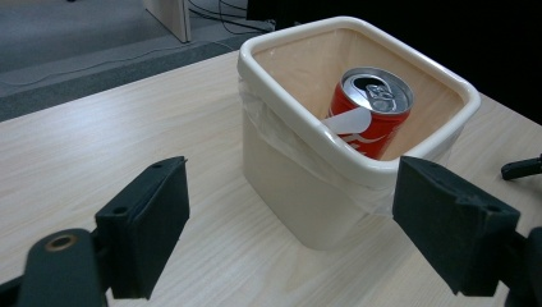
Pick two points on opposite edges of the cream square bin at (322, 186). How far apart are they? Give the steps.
True span ≈ 20.6 cm
Edges: (250, 182), (411, 47)
Span in the image = √((411 − 250)² + (182 − 47)²) = 210 px
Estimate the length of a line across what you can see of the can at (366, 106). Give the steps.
True span ≈ 5.3 cm
Edges: (336, 86), (398, 127)
Span in the image = √((398 − 336)² + (127 − 86)²) = 74 px
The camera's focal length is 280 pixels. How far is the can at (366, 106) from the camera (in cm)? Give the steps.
Depth = focal length × true span ÷ span in the image = 280 × 5.3 ÷ 74 = 20.1 cm
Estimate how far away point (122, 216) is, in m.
0.062
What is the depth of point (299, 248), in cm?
27.7
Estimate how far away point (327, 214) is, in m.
0.226
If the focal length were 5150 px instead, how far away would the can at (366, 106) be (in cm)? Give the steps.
Depth = focal length × true span ÷ span in the image = 5150 × 5.3 ÷ 74 = 368.9 cm
